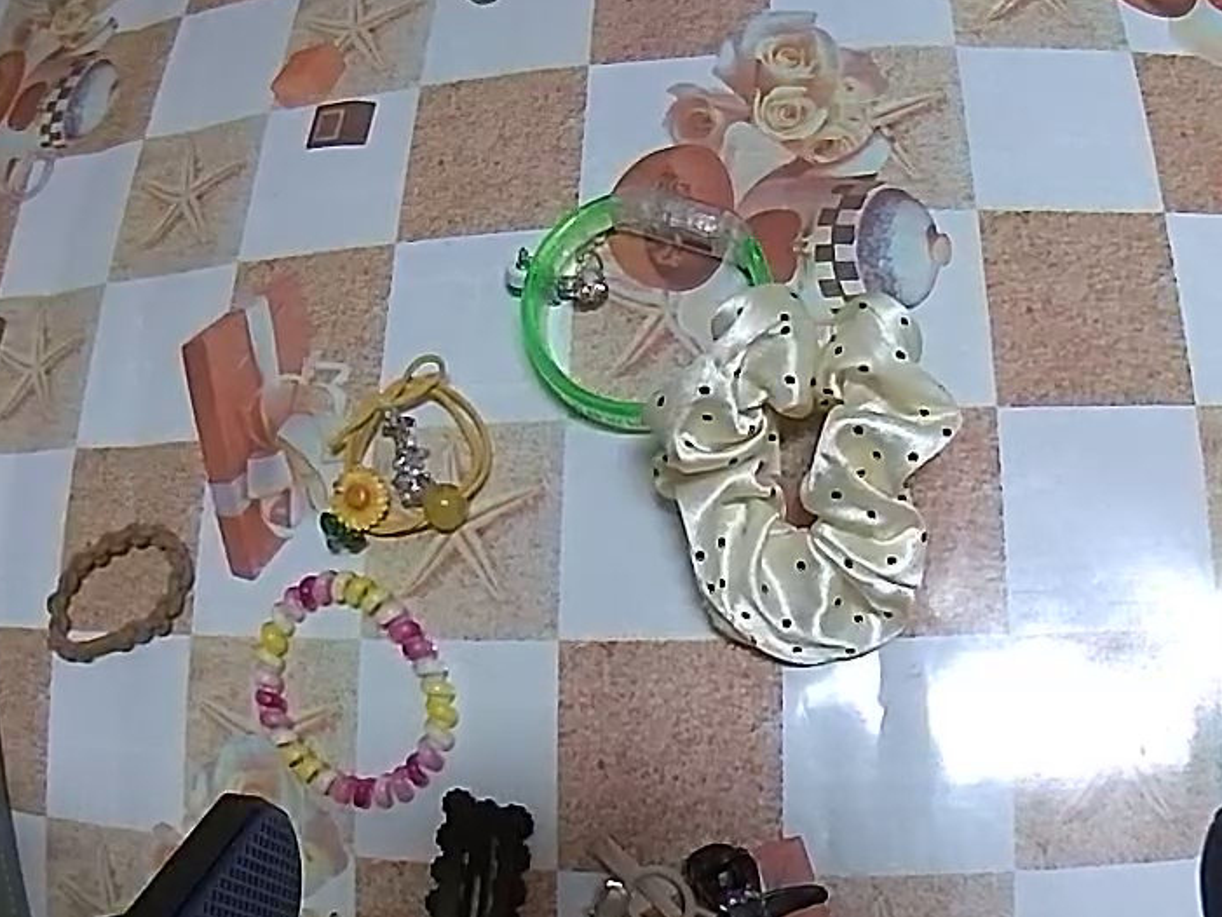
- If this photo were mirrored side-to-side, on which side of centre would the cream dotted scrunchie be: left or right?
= left
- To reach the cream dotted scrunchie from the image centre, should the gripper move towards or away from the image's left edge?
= away from
